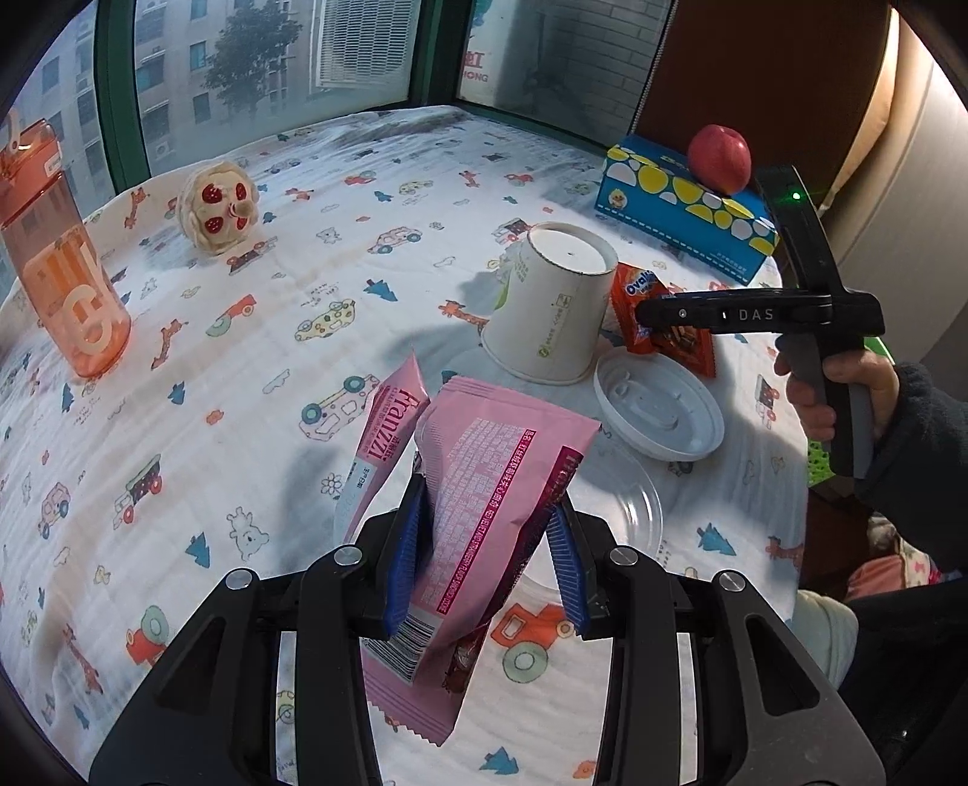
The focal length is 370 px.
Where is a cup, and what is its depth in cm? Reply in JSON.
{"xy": [551, 303], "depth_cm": 19.2}
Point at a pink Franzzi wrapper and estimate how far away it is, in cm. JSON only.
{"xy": [484, 472], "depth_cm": 10.3}
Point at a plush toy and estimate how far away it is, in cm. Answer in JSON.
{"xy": [215, 206], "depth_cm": 22.9}
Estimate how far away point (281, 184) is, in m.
0.361
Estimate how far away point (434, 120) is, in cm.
53.3
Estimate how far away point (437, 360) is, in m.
0.235
